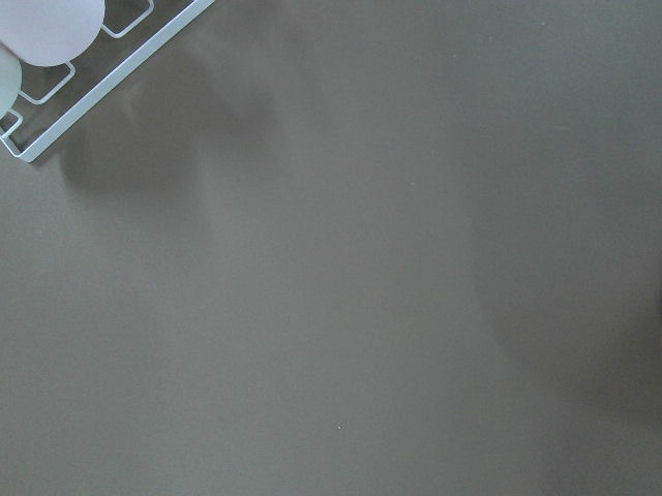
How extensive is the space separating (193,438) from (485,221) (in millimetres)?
277

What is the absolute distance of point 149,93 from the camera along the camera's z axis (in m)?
0.409

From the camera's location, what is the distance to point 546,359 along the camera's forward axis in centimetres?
34.8

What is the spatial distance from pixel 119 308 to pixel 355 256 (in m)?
0.193

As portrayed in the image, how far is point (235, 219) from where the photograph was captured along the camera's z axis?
386mm

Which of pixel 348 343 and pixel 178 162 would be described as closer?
pixel 348 343

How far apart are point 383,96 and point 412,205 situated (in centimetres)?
9.2

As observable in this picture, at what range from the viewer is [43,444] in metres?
0.377

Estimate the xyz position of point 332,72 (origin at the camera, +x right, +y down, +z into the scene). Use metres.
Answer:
(0.001, -0.146, 0.395)

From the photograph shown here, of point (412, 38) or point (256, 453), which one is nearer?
point (256, 453)

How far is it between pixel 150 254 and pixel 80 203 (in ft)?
0.256

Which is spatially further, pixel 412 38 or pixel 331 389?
pixel 412 38

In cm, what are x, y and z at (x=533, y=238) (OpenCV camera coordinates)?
(15.1, -0.9, 36.0)

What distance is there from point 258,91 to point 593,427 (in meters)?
0.361

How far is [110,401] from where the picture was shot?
376 millimetres

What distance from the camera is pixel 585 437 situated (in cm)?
33.8

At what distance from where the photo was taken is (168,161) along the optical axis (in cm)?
39.9

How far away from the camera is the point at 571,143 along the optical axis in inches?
14.44

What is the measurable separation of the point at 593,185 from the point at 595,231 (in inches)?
1.40

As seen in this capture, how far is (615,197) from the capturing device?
358 mm

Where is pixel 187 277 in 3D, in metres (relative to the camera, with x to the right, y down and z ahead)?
(-0.115, 0.021, 0.384)
